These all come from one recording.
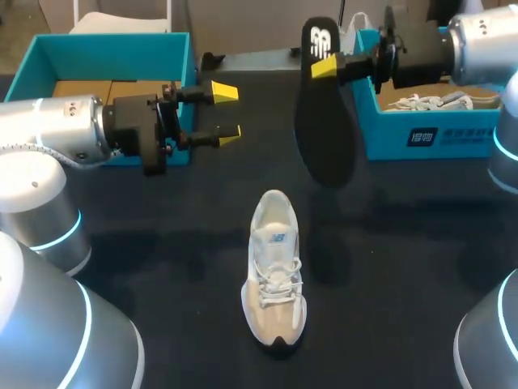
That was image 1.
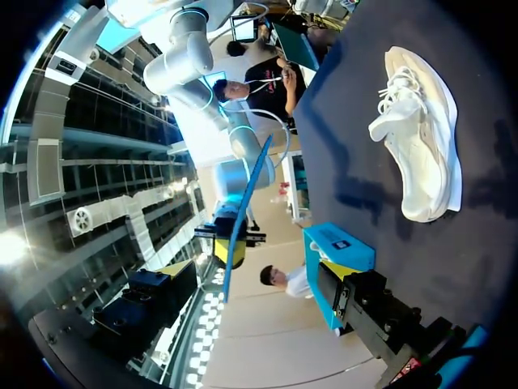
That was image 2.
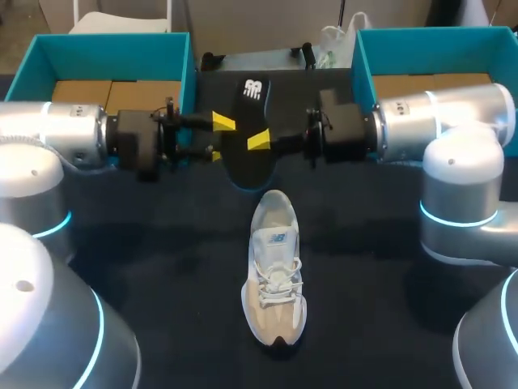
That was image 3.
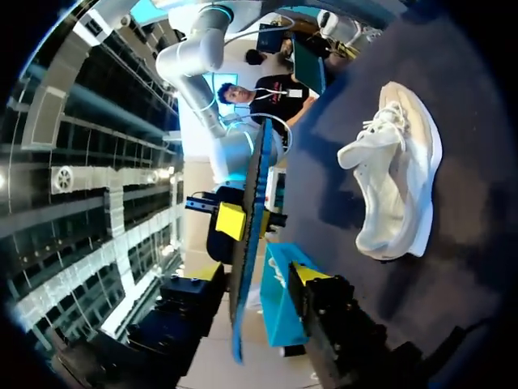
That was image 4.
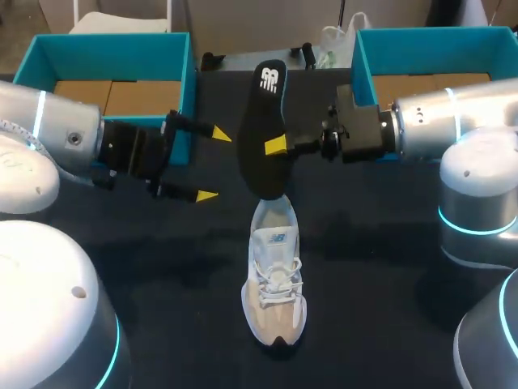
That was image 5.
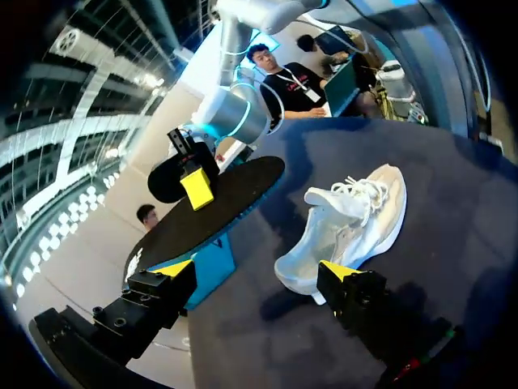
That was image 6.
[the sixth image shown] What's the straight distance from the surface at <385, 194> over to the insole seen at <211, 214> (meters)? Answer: 0.25 metres
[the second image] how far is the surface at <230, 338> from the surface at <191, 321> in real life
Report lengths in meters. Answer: 4.45 metres
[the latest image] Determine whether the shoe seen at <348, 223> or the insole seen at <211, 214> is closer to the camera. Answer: the insole
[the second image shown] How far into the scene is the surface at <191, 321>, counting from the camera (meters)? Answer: 4.49 metres
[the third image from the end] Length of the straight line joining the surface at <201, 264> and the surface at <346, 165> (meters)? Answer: 2.84 metres
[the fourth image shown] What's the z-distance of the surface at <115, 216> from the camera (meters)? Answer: 3.68 metres
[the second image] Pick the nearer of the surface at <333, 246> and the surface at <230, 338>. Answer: the surface at <333, 246>
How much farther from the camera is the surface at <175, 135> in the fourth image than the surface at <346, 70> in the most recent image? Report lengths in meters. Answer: 5.12 metres
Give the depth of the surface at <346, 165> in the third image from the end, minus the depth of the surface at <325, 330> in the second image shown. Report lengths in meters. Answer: -1.18 metres
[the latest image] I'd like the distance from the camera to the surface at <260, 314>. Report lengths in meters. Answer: 0.33 metres
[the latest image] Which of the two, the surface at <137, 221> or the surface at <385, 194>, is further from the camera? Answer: the surface at <137, 221>
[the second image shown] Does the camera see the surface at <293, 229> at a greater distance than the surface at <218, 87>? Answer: yes
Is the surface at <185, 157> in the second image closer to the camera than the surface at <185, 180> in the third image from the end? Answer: no
